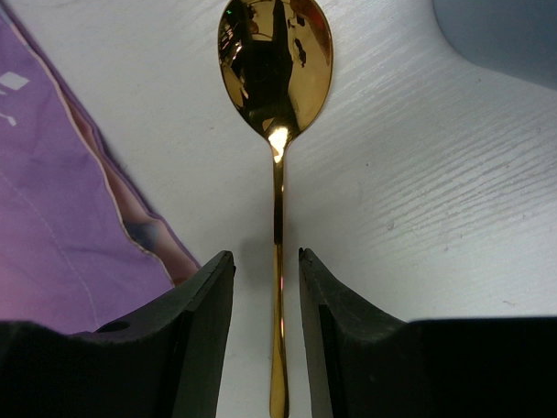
- depth from camera for point (x=60, y=281)
- About 171 mm
- Point (x=539, y=280) and point (x=532, y=131): which is further from the camera?
- Point (x=539, y=280)
- When you look at this picture and think about how far things are from the camera, which would you say is nearer, point (x=218, y=285) or point (x=333, y=191)?
- Point (x=218, y=285)
